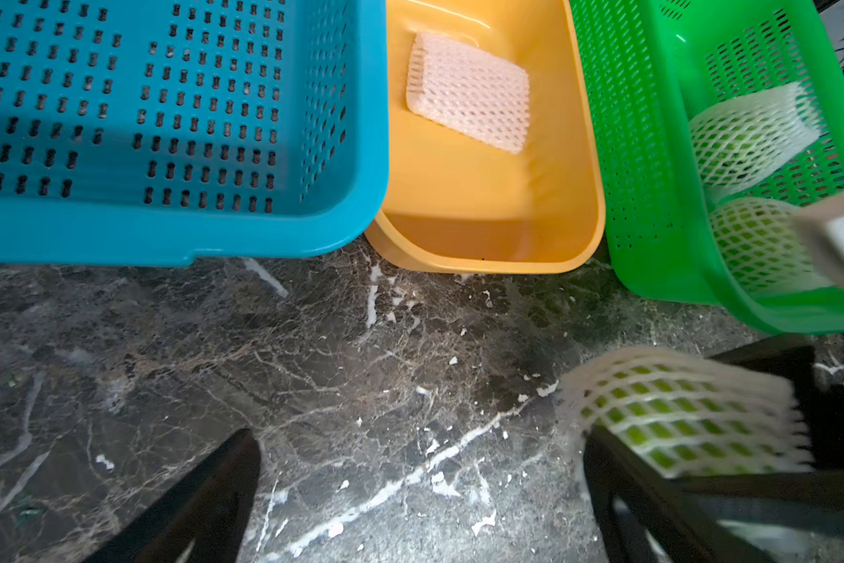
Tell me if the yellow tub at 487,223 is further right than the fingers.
Yep.

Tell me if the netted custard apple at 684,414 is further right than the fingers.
Yep.

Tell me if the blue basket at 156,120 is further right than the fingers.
Nope.

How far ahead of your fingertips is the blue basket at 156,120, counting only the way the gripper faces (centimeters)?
15.2 cm forward.

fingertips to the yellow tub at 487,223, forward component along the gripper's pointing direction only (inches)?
Around 7.1 in to go.

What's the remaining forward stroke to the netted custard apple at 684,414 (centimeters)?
The netted custard apple at 684,414: 3.4 cm.

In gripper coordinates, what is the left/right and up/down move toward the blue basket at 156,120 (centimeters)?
To line the gripper up with the blue basket at 156,120 in its own frame, it should move 15.7 cm left and 6.4 cm up.

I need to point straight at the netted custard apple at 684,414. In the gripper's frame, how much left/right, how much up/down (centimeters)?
Move the gripper 11.1 cm right and 3.1 cm down.

